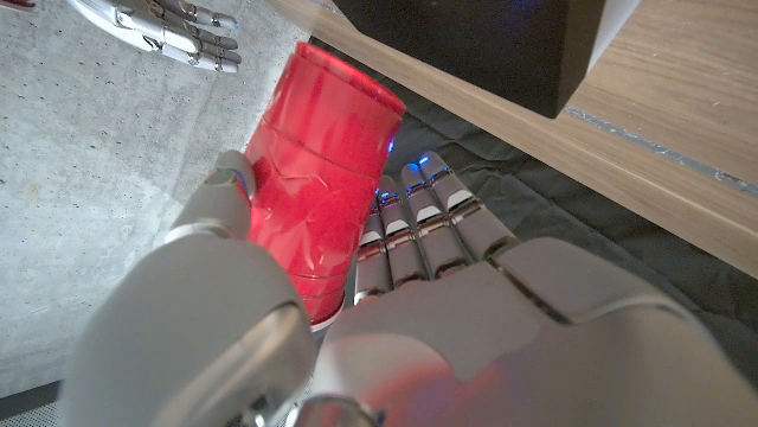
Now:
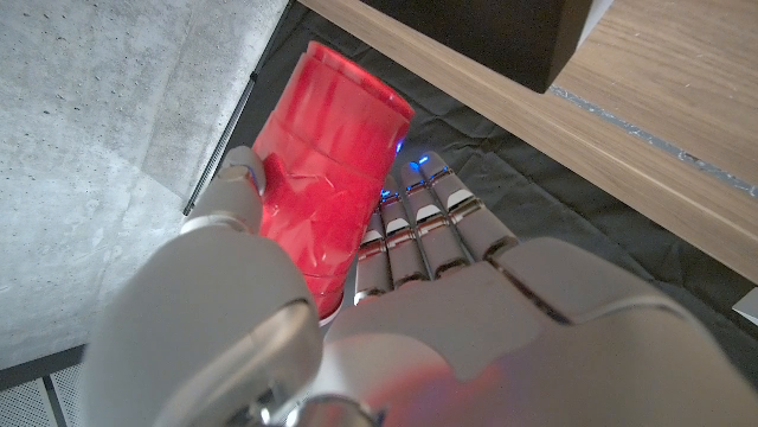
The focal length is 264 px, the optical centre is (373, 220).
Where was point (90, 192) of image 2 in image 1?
[125, 218]
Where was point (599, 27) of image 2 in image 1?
[612, 49]
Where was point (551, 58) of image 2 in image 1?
[558, 84]
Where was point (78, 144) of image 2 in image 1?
[118, 174]
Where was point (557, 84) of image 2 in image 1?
[573, 106]
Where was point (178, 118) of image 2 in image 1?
[206, 148]
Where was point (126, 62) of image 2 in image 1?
[163, 100]
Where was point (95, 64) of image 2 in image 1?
[136, 103]
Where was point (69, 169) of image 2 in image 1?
[108, 197]
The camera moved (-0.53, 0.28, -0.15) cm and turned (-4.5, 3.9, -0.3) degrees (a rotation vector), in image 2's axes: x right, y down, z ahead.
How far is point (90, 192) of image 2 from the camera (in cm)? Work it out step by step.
Same point in image 1: (125, 218)
Lens distortion: small
With the camera's turn undone = (125, 218) rotated by (4.5, -3.9, 0.3) degrees = (88, 195)
Disparity in y = 195 - 192 = 3 px, too small to triangulate
Estimated depth ~ 84.6 cm
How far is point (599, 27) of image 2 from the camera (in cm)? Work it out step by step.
Same point in image 1: (612, 49)
Lens distortion: small, but non-square pixels can throw off triangulation
Estimated depth ~ 19.3 cm
